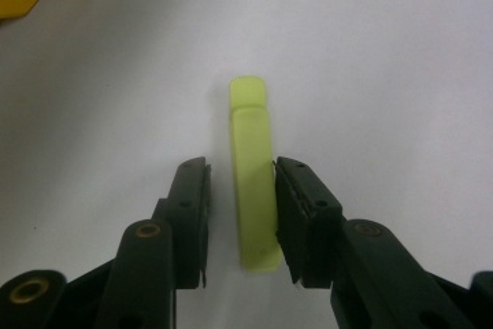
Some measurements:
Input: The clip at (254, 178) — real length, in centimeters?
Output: About 6.1 cm.
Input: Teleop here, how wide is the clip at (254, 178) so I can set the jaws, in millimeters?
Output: The clip at (254, 178): about 12 mm.
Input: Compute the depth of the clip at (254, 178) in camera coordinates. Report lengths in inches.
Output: Looks like 3.5 in.
